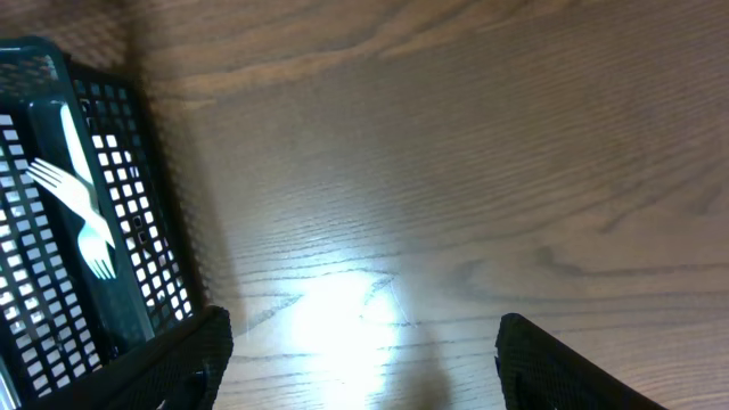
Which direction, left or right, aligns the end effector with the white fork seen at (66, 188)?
Left.
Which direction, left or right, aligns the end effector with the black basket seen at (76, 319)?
Left.
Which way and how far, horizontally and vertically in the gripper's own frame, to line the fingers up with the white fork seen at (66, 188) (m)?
Left by 0.253 m, then down by 0.047 m.
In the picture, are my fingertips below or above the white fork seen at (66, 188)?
Below.
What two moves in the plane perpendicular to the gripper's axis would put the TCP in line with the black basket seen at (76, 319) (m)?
Left by 0.256 m, then down by 0.160 m.
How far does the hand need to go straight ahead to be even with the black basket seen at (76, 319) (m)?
0.181 m.
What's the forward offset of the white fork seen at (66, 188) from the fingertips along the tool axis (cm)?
21.5 cm.
